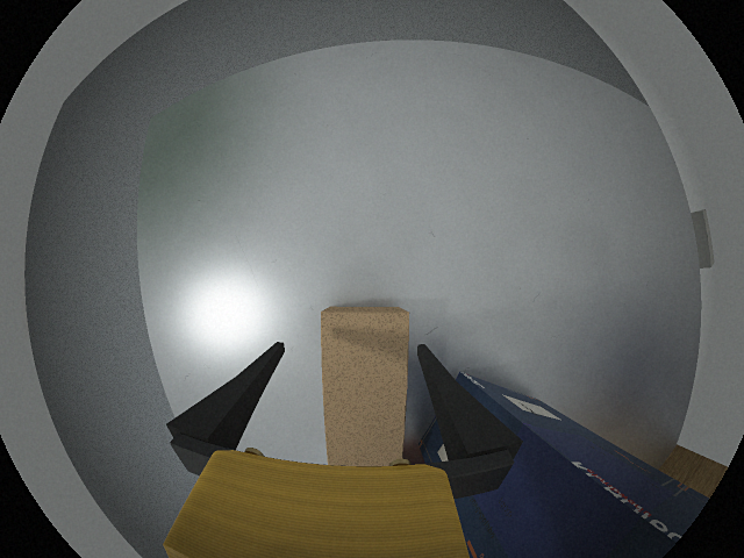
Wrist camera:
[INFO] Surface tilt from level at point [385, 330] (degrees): 0 deg
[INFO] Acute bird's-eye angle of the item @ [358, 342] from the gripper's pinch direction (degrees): 90 deg
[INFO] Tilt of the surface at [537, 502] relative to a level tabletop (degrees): 90 deg
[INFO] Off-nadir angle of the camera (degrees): 3 deg
